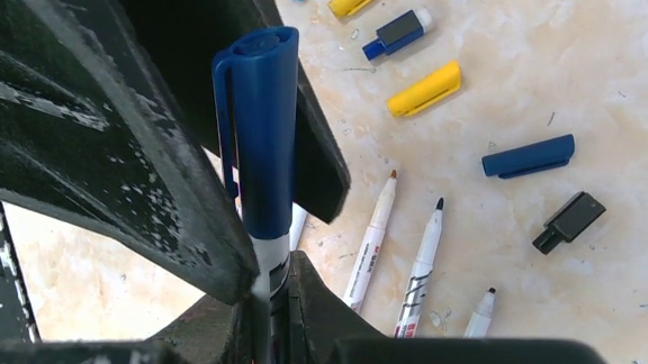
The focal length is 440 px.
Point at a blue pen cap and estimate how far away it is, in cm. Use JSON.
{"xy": [549, 154], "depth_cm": 21.4}
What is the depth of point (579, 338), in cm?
21.4
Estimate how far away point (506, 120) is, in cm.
23.0
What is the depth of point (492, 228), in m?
0.229
